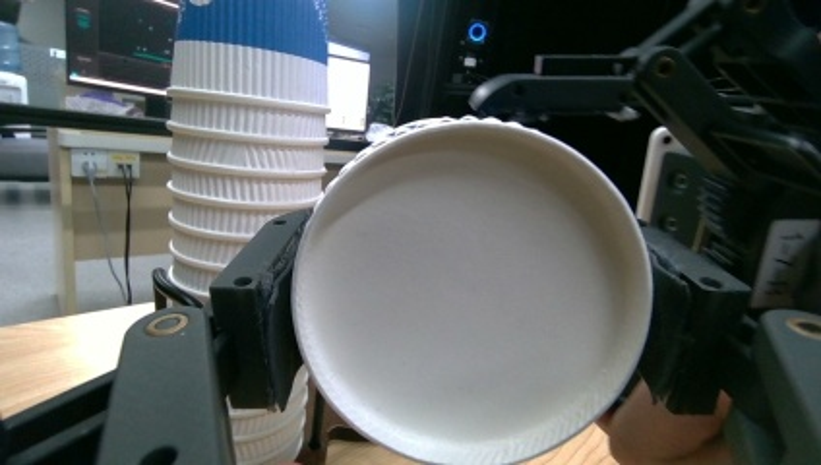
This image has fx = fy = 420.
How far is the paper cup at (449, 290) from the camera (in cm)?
8.1
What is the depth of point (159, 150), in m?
1.35
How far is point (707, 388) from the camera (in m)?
0.08
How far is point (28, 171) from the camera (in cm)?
268.0
